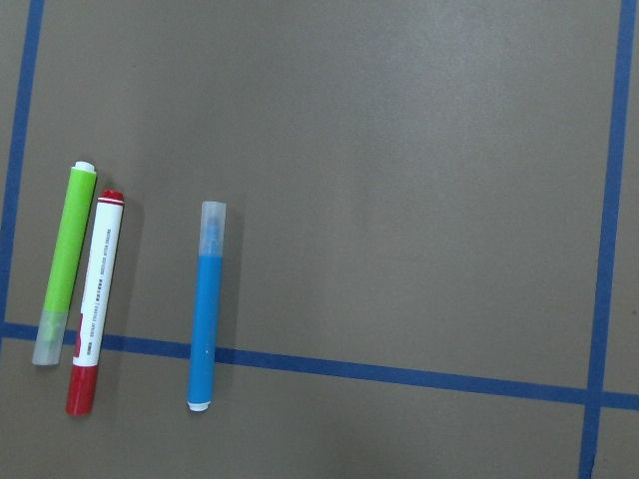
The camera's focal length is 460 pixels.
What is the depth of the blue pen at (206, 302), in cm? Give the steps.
True span ≈ 13.2 cm
Opposite edges: (199, 410), (214, 202)
Span in the image = √((214 − 199)² + (410 − 202)²) = 209 px
Distance from the camera = focal length × true span / span in the image = 460 × 13.2 / 209 = 29.1 cm
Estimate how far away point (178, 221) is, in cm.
30.9
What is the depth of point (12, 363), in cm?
30.8
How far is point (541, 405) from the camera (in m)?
0.295
